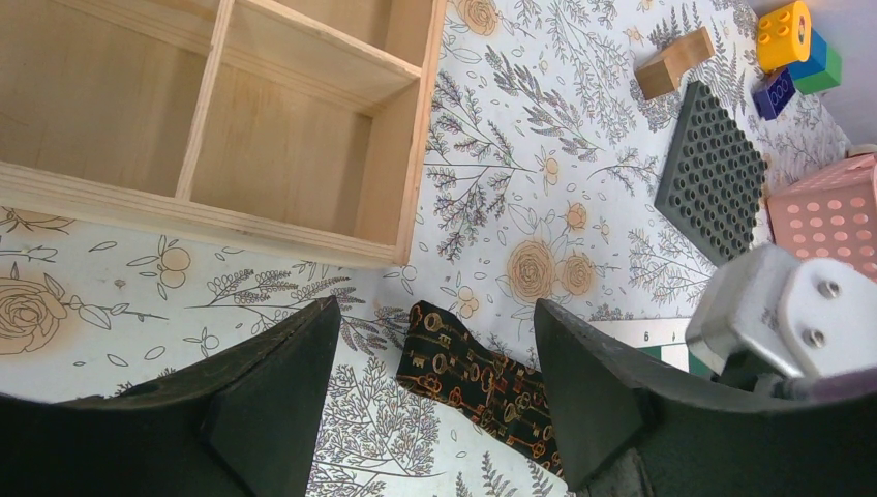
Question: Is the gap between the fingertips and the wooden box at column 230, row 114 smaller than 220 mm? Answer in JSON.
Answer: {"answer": true}

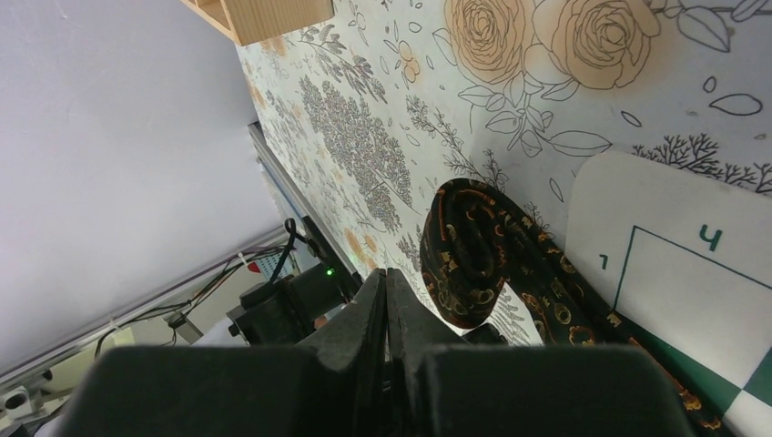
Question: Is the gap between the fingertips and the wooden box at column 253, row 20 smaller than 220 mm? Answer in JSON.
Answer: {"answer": true}

